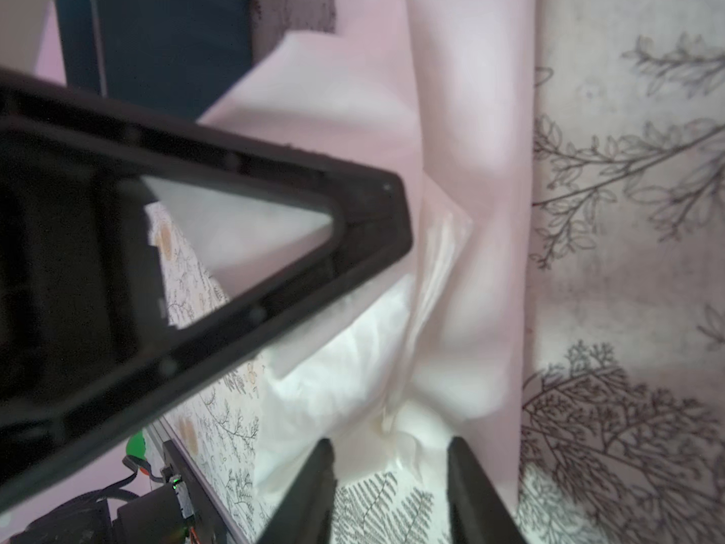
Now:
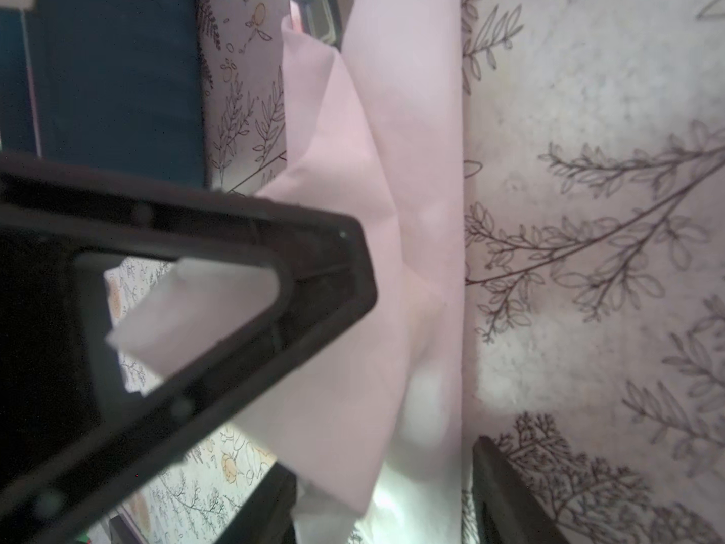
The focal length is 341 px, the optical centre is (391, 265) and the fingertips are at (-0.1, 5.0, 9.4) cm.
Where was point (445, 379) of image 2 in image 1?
[493, 310]
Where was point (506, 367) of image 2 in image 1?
[562, 294]
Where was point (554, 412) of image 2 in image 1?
[614, 340]
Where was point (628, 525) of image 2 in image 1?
[688, 459]
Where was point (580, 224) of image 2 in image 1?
[667, 130]
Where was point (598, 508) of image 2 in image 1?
[655, 441]
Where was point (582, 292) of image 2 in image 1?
[660, 208]
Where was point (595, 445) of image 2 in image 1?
[659, 375]
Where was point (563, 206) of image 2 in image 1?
[647, 110]
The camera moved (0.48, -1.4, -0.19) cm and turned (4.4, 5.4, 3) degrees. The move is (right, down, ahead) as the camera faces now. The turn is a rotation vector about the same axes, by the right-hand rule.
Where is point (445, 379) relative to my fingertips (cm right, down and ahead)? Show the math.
Match in image 1: (493, 310)
Lens distortion: small, but non-square pixels can throw off triangulation
Estimated depth: about 9.7 cm
Right of the camera: about 1.5 cm
Down from the camera: about 3.0 cm
From the fingertips = (right, down, depth) - fingertips = (1.5, 3.0, 9.7) - (-0.1, 5.0, 9.4) = (1.6, -2.0, 0.3) cm
Between the fingers? maybe
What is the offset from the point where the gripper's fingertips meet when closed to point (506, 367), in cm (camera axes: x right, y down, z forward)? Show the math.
Match in image 1: (562, 294)
Lens distortion: small, but non-square pixels can throw off triangulation
Estimated depth: about 9.1 cm
Right of the camera = (x - centre x) * depth / focal length = (506 - 391) * 9.1 / 341 = 3.1 cm
Down from the camera = (y - centre y) * depth / focal length = (367 - 265) * 9.1 / 341 = 2.7 cm
From the fingertips = (right, down, depth) - fingertips = (3.1, 2.7, 9.1) - (-0.1, 5.0, 9.4) = (3.2, -2.3, -0.3) cm
Between the fingers? no
